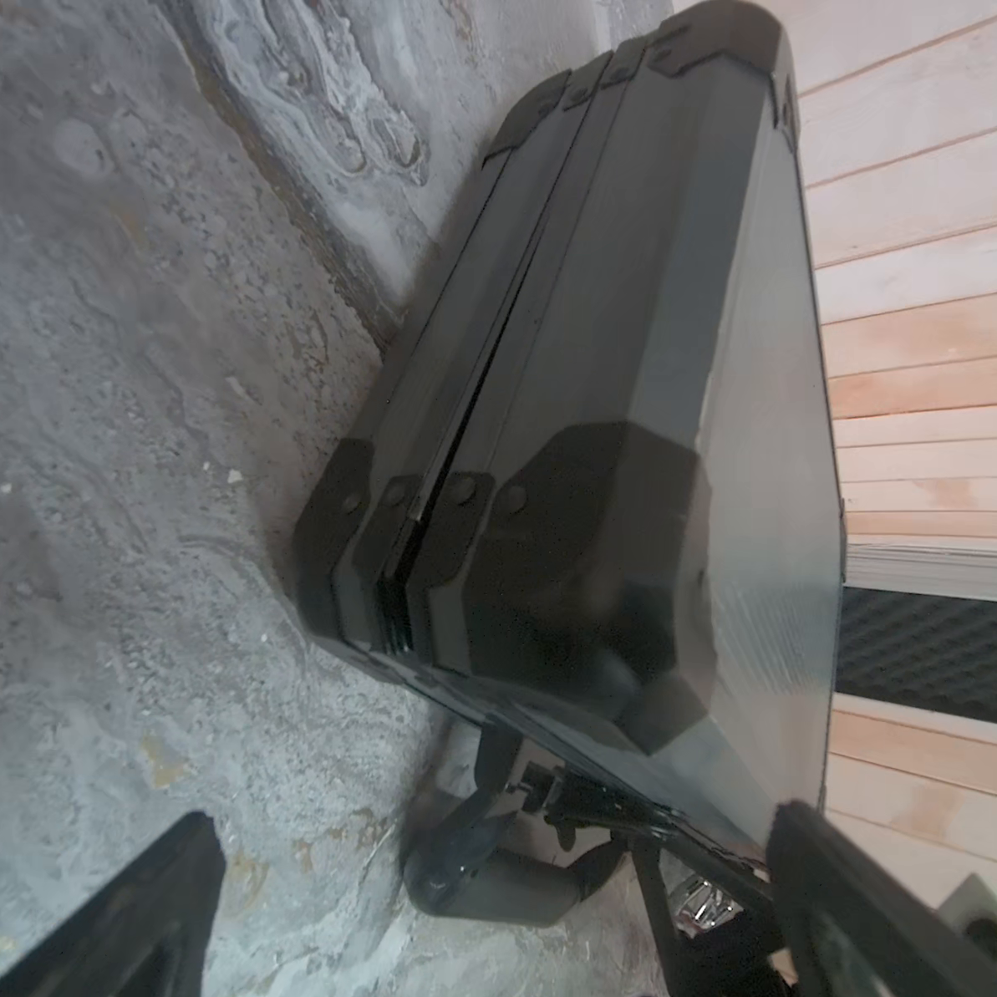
I can touch the dark grey case located at (619, 348) with my fingertips by moving 2.6 centimeters to the right, 6.3 centimeters up and 6.0 centimeters forward.
